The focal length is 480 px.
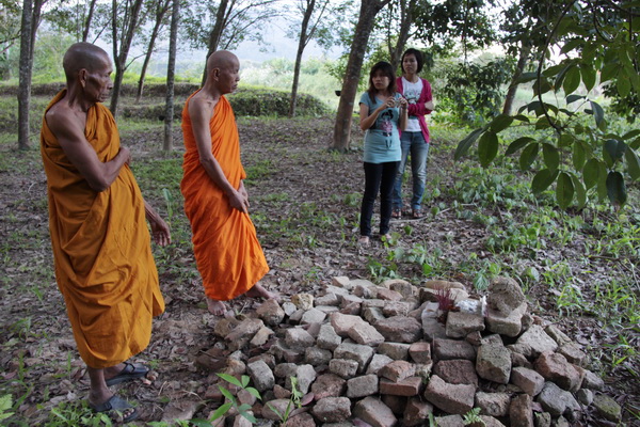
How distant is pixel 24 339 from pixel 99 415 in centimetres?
114

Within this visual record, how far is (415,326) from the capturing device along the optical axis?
114 inches

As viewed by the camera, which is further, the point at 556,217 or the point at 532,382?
the point at 556,217

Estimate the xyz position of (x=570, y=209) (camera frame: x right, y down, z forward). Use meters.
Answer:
(2.94, -0.04, 5.59)

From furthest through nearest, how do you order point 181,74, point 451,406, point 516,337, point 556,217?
point 181,74, point 556,217, point 516,337, point 451,406

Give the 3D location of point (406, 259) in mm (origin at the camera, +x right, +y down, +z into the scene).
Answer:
(772, 412, 4227)

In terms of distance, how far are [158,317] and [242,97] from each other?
498 inches

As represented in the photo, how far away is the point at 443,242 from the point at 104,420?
338 centimetres

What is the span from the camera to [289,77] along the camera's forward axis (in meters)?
27.8

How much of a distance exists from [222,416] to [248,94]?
14.3m

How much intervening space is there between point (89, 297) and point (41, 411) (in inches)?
28.0

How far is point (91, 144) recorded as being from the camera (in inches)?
91.4

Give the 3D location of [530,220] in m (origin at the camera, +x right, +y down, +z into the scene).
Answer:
(2.28, 0.07, 5.14)

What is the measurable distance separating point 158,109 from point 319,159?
9.35 m

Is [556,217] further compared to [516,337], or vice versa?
[556,217]

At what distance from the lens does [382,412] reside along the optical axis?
2.34 metres

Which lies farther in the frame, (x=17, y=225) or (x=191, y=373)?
(x=17, y=225)

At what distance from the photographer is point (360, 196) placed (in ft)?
19.2

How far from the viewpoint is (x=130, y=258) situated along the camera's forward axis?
96.8 inches

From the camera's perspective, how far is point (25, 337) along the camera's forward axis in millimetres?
3123

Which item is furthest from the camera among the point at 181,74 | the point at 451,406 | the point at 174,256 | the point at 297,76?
the point at 181,74

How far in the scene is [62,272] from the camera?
7.61ft

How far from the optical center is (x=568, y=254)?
4.59 m
